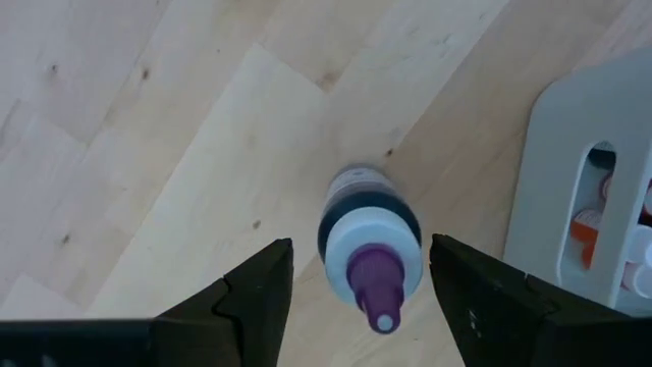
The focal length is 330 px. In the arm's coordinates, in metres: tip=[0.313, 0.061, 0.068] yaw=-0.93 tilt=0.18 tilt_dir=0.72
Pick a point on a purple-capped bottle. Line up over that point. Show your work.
Purple-capped bottle: at (370, 253)
Where the gripper would land: (359, 244)
Error right in the picture ≈ 0.002 m
Error up in the picture ≈ 0.004 m
Picture right, in the arm's axes = (cos(yaw), sin(yaw)) = (cos(-0.93), sin(-0.93)) = (0.598, -0.802)
Picture up, in the arm's axes = (-sin(yaw), cos(yaw)) = (0.802, 0.598)
Move = error right * picture right + error up * picture up = 0.002 * (0.598, -0.802) + 0.004 * (0.802, 0.598) = (0.004, 0.001) m
Target = tip + move = (0.313, 0.061) + (0.004, 0.001) = (0.317, 0.062) m
Length of the move = sqrt(0.004^2 + 0.001^2) = 0.004 m
Lined up before the move (within 0.02 m)? 0.004 < 0.02, so yes
